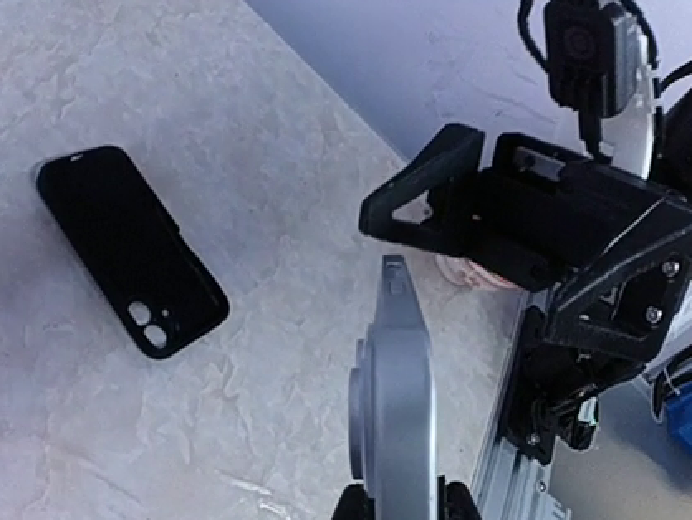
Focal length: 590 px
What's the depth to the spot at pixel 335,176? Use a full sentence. The spot at pixel 335,176 lies at roughly 0.564 metres from the camera.
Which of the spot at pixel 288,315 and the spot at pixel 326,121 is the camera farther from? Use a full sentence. Comparing the spot at pixel 288,315 with the spot at pixel 326,121, the object at greater depth is the spot at pixel 326,121.
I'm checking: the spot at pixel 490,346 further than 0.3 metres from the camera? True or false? True.
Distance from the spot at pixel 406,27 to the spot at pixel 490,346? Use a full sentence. From the spot at pixel 490,346 to the spot at pixel 406,27 it is 0.382 metres.
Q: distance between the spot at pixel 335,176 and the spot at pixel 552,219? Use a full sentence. A straight line from the spot at pixel 335,176 to the spot at pixel 552,219 would be 0.330 metres long.
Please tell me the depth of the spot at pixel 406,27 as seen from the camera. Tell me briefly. The spot at pixel 406,27 sits 0.656 metres from the camera.
